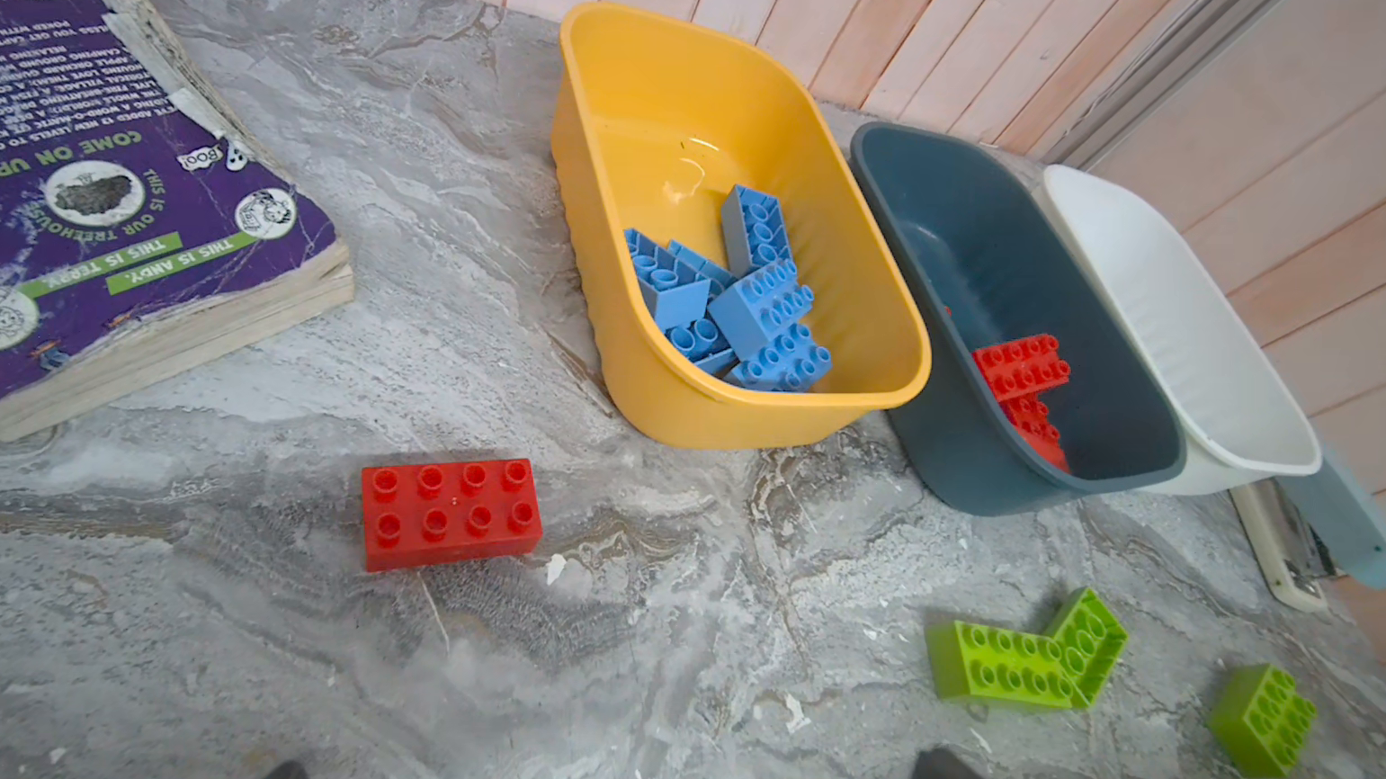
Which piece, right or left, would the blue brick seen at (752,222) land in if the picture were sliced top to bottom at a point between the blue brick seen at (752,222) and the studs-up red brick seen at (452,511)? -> Right
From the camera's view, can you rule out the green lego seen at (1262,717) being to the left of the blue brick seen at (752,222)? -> Yes
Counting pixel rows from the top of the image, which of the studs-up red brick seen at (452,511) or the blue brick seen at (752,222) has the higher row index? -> The studs-up red brick
